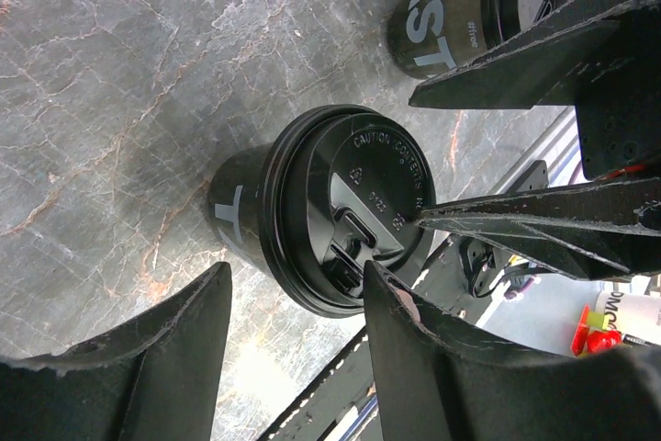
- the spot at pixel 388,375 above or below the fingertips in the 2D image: below
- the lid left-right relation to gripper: right
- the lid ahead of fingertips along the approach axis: 2.9 centimeters
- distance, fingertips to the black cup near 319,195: 3.0 centimeters
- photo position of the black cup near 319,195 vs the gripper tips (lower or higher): higher
